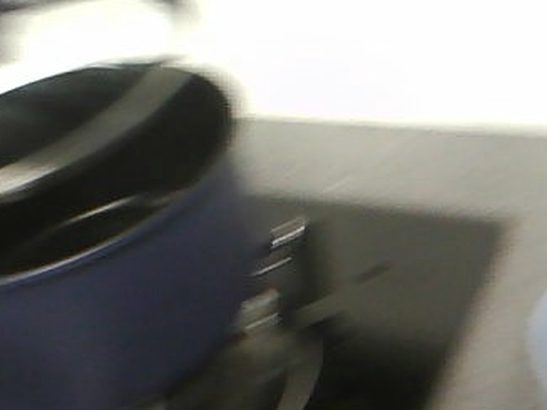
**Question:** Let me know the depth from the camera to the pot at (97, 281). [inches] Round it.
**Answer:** 12 in

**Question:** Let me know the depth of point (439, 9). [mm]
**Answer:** 541 mm

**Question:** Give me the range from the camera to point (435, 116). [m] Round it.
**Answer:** 0.59 m

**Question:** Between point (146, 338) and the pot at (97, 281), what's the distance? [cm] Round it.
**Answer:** 4 cm

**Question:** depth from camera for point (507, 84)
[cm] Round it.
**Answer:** 55 cm

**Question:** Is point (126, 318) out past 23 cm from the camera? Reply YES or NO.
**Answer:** YES

